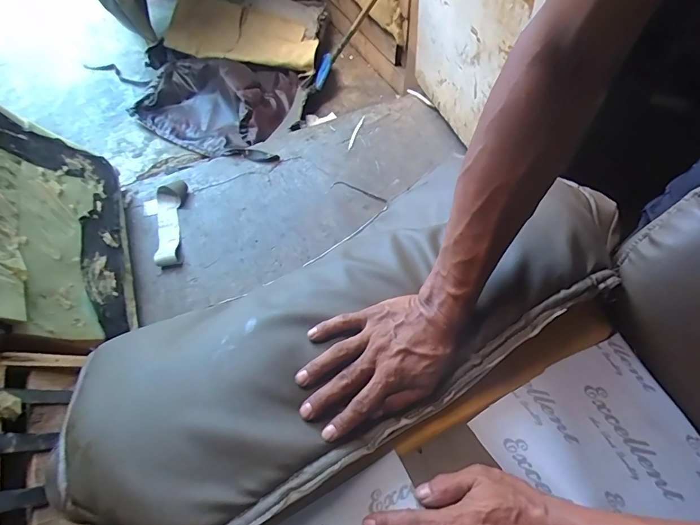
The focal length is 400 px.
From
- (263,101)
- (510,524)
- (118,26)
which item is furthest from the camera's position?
(118,26)

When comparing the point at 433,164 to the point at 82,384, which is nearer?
the point at 82,384

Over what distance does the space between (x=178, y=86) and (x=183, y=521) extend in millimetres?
1516

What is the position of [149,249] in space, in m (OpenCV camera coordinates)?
(-0.518, -0.033, 1.031)

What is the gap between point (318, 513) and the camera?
0.381 m

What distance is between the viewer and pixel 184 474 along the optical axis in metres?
0.354

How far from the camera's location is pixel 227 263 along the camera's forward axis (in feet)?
3.284

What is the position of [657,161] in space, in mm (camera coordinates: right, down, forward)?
(889, -292, 1153)

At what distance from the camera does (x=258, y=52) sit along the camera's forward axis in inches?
60.69

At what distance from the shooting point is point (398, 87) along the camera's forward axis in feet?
4.625

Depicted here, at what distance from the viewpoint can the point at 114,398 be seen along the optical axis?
418 mm

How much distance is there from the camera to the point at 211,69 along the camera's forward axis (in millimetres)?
1534

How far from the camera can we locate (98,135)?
1.399 meters

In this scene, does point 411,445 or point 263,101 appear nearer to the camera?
point 411,445

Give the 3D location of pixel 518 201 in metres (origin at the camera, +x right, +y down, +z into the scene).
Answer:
(0.146, -0.053, 0.345)

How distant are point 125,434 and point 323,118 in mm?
1230

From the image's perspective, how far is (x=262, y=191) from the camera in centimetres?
111.5

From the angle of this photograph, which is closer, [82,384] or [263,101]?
[82,384]

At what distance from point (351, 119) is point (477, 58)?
1.418 feet

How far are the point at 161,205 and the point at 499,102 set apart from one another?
990 mm

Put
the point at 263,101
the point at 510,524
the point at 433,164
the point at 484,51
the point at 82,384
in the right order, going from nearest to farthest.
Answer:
the point at 510,524, the point at 82,384, the point at 484,51, the point at 433,164, the point at 263,101

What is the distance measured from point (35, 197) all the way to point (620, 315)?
3.463ft

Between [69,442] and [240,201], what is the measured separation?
0.790m
